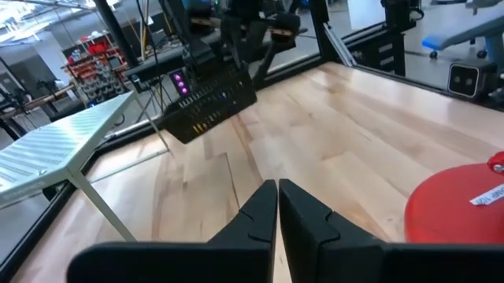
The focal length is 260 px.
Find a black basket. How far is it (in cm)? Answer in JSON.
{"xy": [223, 95], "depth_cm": 42.6}
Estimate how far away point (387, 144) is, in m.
0.353
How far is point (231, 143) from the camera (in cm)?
51.7
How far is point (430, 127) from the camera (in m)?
0.350
